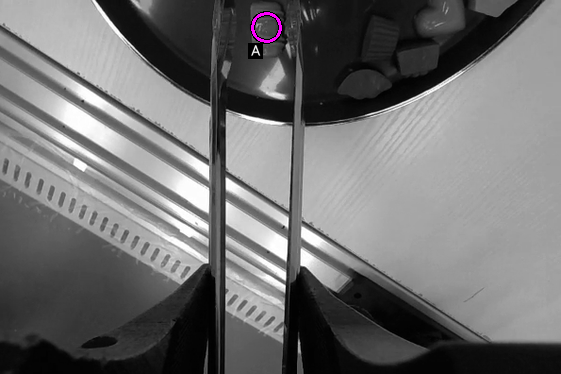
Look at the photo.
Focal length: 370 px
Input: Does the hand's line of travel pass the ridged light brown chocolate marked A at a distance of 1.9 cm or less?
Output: no
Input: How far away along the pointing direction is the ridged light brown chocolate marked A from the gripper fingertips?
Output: 15.3 cm
